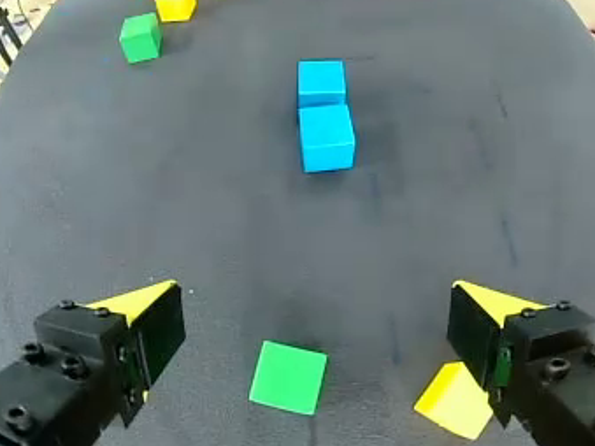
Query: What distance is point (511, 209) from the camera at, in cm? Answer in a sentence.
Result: The camera is separated from point (511, 209) by 21.3 cm.
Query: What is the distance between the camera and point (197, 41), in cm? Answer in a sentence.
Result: Relative to the camera, point (197, 41) sits at a depth of 29.3 cm.
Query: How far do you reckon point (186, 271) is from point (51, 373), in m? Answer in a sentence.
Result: The straight-line distance between point (186, 271) and point (51, 373) is 0.154 m.
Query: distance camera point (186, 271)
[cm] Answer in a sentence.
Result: The camera sees point (186, 271) at a depth of 21.1 cm.
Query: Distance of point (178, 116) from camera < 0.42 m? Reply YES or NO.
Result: YES.
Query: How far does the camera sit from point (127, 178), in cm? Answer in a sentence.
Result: From the viewpoint of this photo, point (127, 178) is 23.8 cm away.
